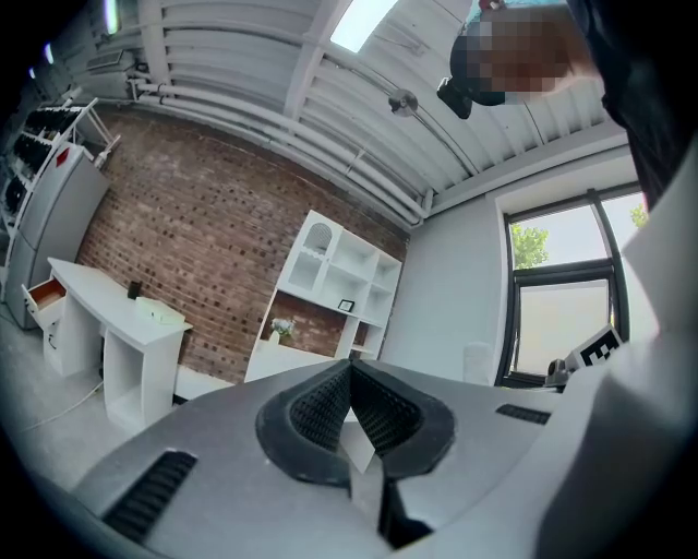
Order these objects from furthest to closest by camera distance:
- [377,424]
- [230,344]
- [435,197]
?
[435,197]
[230,344]
[377,424]

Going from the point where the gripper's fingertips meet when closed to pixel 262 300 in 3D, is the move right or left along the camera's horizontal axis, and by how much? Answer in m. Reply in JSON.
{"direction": "left", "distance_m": 0.756}

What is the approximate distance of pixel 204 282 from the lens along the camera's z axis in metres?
1.08

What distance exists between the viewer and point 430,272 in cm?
172.1

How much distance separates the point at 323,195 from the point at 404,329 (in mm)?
1697

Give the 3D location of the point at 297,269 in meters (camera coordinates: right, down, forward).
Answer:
(-0.392, -0.064, 1.177)

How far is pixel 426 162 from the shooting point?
149.3 cm

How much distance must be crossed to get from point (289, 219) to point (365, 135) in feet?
3.98

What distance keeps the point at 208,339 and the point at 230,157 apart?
170.1 cm

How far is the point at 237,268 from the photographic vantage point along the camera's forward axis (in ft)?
4.00

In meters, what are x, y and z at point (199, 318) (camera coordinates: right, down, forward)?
(-1.218, 0.326, 1.030)

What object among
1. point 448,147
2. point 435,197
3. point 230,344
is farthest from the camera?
point 435,197

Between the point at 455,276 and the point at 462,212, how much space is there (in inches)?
30.82

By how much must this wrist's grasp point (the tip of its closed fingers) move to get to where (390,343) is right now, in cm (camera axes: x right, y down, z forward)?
(45.6, 69.9, 167.3)

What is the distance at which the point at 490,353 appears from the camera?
170mm

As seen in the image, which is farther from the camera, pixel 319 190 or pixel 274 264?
pixel 319 190

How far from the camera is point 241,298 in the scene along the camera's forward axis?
121.5 cm

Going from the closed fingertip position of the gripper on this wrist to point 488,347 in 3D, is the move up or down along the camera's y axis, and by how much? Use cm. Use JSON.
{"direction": "down", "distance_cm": 4.0}

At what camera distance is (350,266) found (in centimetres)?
163.5

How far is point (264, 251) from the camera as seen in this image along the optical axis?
1336mm

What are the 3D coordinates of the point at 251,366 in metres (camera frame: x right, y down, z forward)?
(-0.582, 0.521, 0.815)

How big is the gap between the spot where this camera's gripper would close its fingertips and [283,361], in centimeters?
125.0

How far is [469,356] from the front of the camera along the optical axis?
0.18m

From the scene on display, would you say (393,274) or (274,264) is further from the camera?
(393,274)

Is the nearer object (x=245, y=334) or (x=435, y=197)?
(x=245, y=334)

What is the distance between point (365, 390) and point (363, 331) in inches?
65.65

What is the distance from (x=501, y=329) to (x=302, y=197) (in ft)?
6.81
